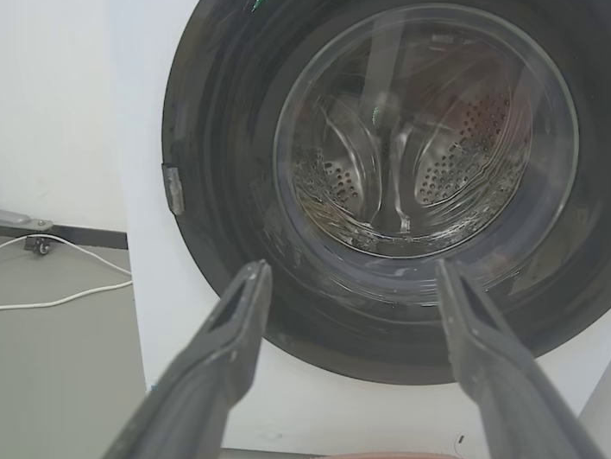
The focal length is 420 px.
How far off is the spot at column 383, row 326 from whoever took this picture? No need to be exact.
48 cm.

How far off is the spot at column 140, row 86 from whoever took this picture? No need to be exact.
42 cm.

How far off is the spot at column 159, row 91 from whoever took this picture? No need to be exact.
42 cm.

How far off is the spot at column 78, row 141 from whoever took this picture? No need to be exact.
109 cm.

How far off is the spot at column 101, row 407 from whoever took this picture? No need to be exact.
75 cm.

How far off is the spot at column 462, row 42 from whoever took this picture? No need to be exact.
38 cm.

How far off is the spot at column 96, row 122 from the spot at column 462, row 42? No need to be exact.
93 cm.

